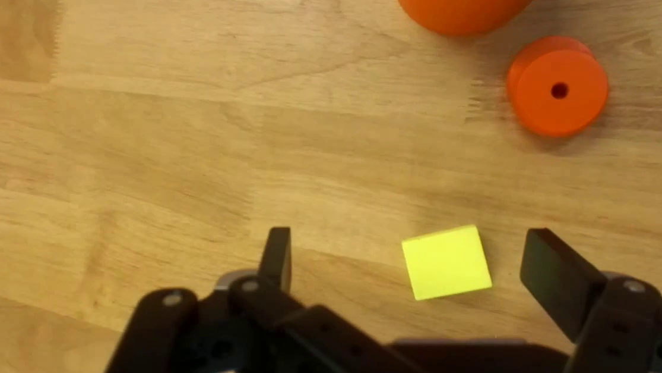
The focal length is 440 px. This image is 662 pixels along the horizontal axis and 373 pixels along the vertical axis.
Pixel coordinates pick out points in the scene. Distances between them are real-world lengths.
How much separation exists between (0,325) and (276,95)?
0.864 ft

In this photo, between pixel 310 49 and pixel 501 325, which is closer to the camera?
pixel 501 325

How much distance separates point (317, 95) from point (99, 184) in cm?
15.7

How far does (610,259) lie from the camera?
7.86 inches

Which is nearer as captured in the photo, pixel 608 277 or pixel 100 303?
pixel 608 277

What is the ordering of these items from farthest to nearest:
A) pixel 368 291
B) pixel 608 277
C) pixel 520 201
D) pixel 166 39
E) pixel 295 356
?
1. pixel 166 39
2. pixel 368 291
3. pixel 520 201
4. pixel 608 277
5. pixel 295 356

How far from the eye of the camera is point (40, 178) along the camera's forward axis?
296 mm

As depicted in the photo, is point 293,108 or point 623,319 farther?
point 293,108

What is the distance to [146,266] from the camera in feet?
0.89

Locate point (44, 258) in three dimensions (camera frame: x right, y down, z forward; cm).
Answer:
(-19.7, 4.9, 29.5)

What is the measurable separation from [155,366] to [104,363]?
0.24m

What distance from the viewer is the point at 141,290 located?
0.27 meters

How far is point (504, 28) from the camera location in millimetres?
212

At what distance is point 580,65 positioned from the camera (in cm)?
18.4

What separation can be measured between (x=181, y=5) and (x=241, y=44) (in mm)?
49

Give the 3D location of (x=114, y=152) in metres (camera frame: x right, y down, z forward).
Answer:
(-0.139, -0.022, 0.278)

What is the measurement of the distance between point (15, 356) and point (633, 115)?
15.91 inches

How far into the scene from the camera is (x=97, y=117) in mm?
282

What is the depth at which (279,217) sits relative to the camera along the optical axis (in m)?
0.24

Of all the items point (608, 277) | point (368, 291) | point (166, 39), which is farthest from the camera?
point (166, 39)

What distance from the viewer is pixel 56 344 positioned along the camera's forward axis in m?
0.29

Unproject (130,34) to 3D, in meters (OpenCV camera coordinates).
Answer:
(-0.126, -0.096, 0.275)

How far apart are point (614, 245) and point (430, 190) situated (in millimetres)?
85
